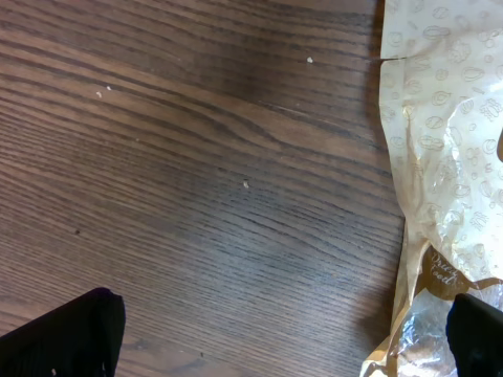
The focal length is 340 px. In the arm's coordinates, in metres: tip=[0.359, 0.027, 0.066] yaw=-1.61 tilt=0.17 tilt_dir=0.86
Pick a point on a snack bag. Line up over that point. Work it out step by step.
Snack bag: at (498, 73)
Going straight down, the gripper lands at: (301, 207)
Gap right in the picture ≈ 0.065 m
Gap up in the picture ≈ 0.063 m
Picture right, in the arm's axes = (cos(yaw), sin(yaw)) = (cos(-1.61), sin(-1.61)) = (-0.039, -0.999)
Picture up, in the arm's axes = (-sin(yaw), cos(yaw)) = (0.999, -0.039)
Move = gap right × picture right + gap up × picture up = 0.065 × (-0.039, -0.999) + 0.063 × (0.999, -0.039) = (0.060, -0.067) m
Goal = tip + move = (0.359, 0.027) + (0.060, -0.067) = (0.419, -0.040) m
Length of the move = √(0.060² + (-0.067)²) = 0.090 m
Lined up already (within 0.02 m)? 0.090 ≥ 0.02, so no
